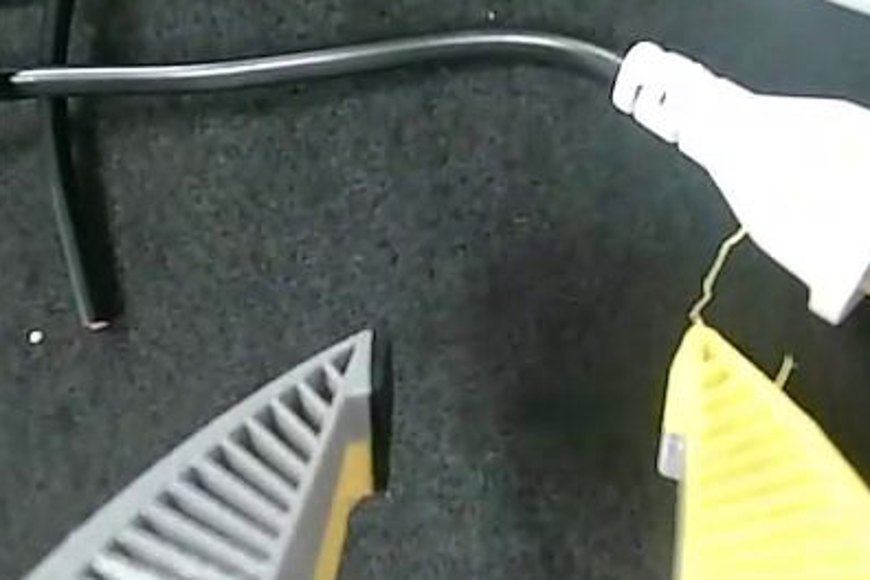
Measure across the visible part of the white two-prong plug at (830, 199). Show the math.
Actual span ≈ 2.1 cm
Endpoints: (808, 285), (855, 105)
Span in the image = √((855 - 808)² + (285 - 105)²) = 186 px
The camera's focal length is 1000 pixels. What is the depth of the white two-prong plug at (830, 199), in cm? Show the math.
Distance from the camera = focal length × actual span / span in the image = 1000 × 2.1 / 186 = 11.3 cm
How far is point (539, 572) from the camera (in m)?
0.14
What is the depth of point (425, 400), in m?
0.14
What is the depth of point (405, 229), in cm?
14.3
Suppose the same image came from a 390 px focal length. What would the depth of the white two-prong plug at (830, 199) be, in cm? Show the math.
Distance from the camera = focal length × actual span / span in the image = 390 × 2.1 / 186 = 4.4 cm
